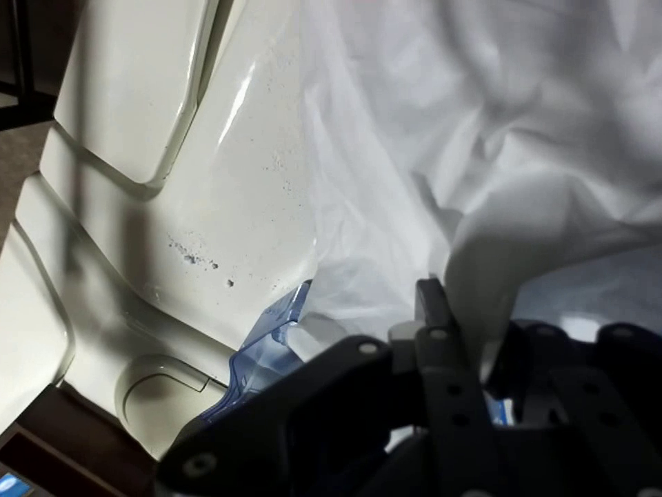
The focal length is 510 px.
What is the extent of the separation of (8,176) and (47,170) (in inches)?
48.07

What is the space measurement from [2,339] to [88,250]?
0.214 m

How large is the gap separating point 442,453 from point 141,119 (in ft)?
1.224

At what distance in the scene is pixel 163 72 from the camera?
0.364 metres

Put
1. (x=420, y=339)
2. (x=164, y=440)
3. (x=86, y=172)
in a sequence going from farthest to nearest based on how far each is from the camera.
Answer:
(x=164, y=440)
(x=86, y=172)
(x=420, y=339)

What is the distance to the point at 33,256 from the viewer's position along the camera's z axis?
0.509m

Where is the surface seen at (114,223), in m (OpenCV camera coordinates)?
(-0.182, -0.021, 0.437)

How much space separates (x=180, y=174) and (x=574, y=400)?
0.338 metres

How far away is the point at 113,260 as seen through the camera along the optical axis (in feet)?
1.467

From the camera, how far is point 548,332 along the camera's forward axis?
126 mm

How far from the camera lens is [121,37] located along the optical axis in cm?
38.0

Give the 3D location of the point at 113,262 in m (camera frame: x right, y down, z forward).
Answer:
(-0.187, 0.012, 0.448)

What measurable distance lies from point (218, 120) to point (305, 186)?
0.074 meters

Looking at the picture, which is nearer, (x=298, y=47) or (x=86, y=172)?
(x=298, y=47)

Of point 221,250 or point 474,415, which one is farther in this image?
point 221,250

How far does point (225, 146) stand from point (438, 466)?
1.034 feet

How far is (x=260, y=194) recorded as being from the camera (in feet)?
1.221

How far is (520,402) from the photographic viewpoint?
112mm

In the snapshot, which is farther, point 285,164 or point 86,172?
point 86,172

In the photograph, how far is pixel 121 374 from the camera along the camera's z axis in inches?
19.02

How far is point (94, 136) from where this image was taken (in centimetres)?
42.8

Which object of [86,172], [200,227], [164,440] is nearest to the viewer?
[200,227]

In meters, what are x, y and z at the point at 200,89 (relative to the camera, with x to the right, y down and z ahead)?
(-0.091, -0.111, 0.359)
